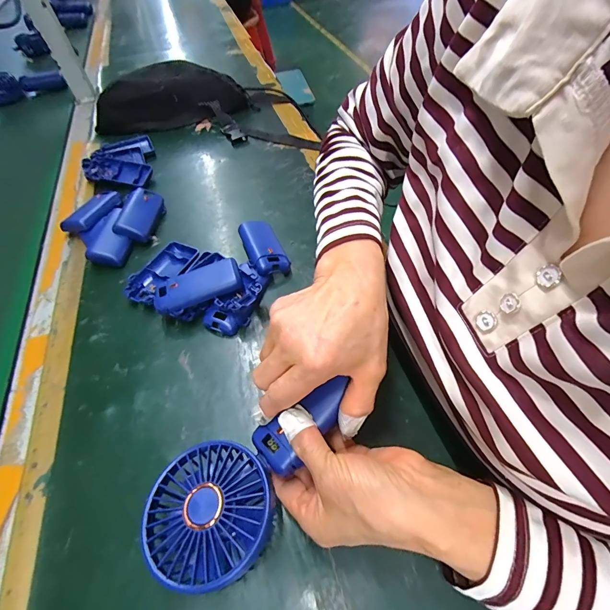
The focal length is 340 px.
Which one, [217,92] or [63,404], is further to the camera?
[217,92]

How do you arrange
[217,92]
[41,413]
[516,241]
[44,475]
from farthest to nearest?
[217,92] → [41,413] → [44,475] → [516,241]

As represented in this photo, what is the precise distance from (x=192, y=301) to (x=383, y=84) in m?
0.265

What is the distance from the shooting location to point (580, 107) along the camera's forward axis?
14.4 cm

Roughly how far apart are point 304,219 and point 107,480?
360 mm

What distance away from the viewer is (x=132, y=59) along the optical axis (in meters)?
1.053

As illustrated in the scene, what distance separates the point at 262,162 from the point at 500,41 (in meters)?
0.437

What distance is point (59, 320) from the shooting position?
38.1 centimetres

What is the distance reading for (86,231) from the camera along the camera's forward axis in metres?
0.453

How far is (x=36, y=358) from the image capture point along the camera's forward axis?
0.352 meters

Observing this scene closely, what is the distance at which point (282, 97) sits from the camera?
2.360 feet

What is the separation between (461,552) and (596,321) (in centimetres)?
13.5

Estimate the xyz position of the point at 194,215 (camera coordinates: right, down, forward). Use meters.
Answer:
(-0.161, -0.131, 0.496)

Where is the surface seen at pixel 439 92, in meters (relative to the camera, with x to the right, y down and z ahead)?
(0.086, -0.137, 0.219)

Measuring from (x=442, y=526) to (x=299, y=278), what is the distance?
0.926 feet

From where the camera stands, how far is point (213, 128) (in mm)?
661

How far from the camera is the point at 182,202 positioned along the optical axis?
0.515m

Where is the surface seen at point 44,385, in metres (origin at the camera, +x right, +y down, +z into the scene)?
(-0.255, 0.079, 0.333)

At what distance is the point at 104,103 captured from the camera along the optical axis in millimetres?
644

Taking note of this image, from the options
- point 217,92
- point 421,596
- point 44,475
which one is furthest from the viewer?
point 217,92

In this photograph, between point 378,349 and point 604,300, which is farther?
point 378,349

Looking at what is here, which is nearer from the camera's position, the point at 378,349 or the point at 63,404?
the point at 378,349

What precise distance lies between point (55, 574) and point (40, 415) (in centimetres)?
13.2
